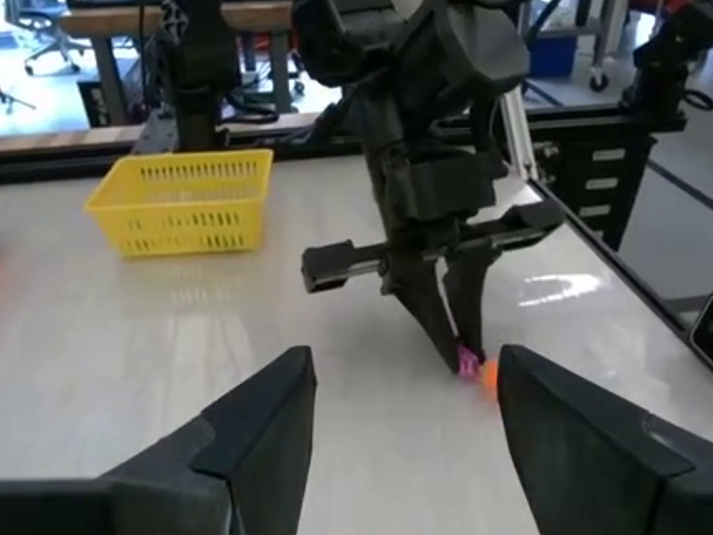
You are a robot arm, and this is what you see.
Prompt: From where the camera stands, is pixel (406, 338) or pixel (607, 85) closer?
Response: pixel (406, 338)

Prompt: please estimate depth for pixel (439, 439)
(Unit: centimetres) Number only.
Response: 31.0

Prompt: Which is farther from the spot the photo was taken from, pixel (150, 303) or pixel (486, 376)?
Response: pixel (150, 303)

